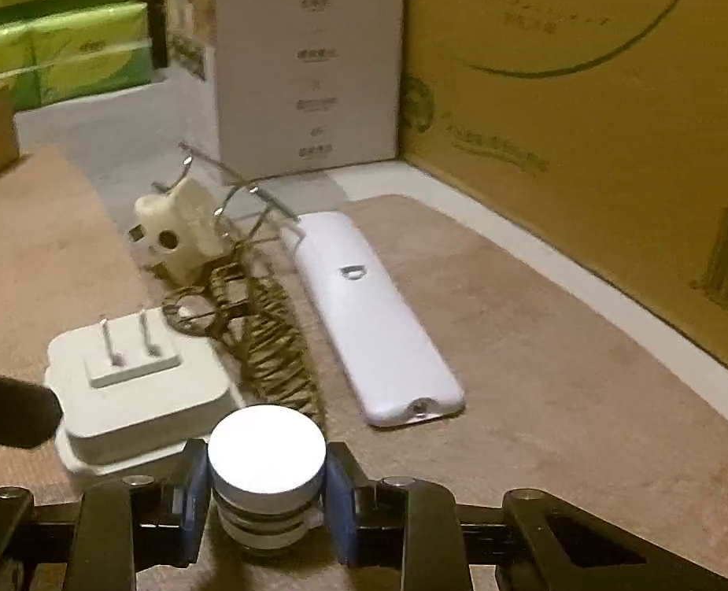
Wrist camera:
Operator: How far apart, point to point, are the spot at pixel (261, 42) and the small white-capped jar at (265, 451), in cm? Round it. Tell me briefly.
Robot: The spot at pixel (261, 42) and the small white-capped jar at (265, 451) are 28 cm apart.
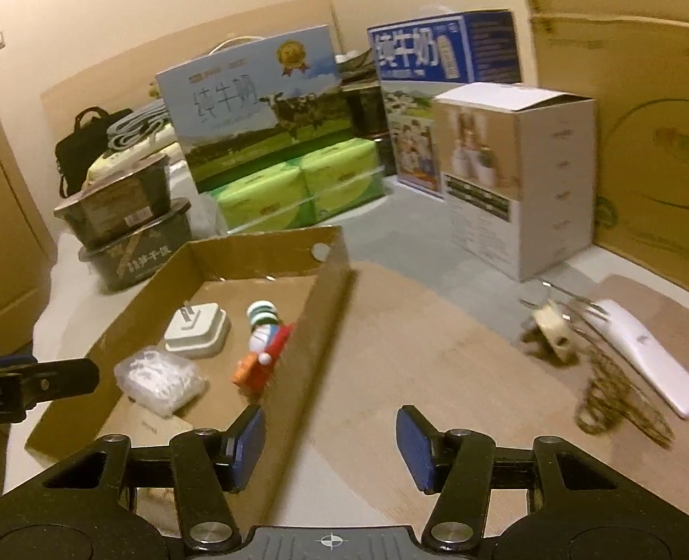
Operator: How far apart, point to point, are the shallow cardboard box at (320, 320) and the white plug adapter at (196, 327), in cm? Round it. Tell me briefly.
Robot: The shallow cardboard box at (320, 320) and the white plug adapter at (196, 327) are 14 cm apart.
